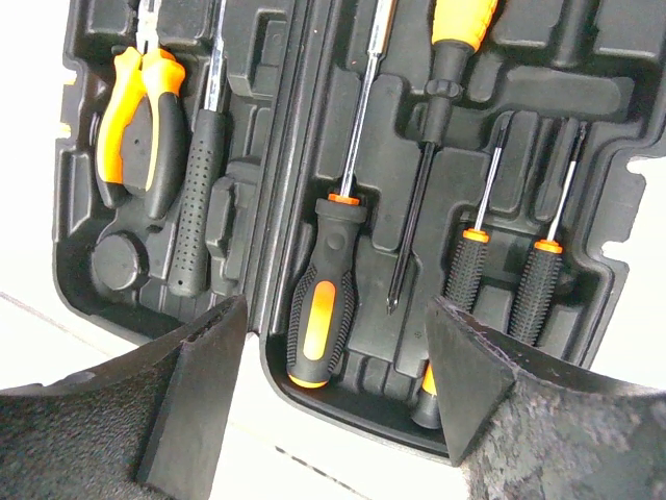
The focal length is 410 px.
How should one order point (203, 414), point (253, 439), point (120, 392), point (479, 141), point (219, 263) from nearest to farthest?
point (120, 392), point (203, 414), point (479, 141), point (219, 263), point (253, 439)

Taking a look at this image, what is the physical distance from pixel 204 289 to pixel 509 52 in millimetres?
196

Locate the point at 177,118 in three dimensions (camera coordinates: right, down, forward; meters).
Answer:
(-0.088, -0.076, 0.225)

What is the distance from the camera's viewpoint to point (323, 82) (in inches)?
7.54

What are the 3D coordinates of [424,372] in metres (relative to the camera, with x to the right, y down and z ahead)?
(0.041, 0.055, 0.191)

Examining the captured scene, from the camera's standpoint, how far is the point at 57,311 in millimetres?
299

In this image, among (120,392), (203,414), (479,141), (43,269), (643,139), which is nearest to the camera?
(120,392)

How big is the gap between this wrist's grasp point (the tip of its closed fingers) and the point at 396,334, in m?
0.063

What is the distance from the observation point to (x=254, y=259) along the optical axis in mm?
208

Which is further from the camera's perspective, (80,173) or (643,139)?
(80,173)

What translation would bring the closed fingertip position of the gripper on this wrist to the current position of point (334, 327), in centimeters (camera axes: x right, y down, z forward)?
(0.0, 1.6, 4.6)

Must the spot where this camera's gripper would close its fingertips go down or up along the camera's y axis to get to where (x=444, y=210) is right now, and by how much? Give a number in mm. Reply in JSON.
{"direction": "up", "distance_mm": 38}

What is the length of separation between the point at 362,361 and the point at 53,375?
0.817ft

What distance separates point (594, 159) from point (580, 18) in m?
0.057

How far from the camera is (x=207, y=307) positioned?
243 millimetres

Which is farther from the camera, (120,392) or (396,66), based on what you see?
(396,66)

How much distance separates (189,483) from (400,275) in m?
0.124

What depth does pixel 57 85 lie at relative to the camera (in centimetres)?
27.9

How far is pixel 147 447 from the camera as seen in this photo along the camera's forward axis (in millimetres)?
73

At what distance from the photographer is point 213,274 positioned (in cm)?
23.1

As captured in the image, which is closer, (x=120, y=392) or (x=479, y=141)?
(x=120, y=392)

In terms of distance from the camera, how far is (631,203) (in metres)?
0.153

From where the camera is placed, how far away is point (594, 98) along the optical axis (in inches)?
6.58

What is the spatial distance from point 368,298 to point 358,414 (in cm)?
5.7

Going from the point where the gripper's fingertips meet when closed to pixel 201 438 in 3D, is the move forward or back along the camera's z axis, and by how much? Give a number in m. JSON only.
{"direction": "back", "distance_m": 0.048}

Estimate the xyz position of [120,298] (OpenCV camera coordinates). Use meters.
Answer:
(-0.140, 0.028, 0.261)

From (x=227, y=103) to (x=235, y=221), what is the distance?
0.214 ft
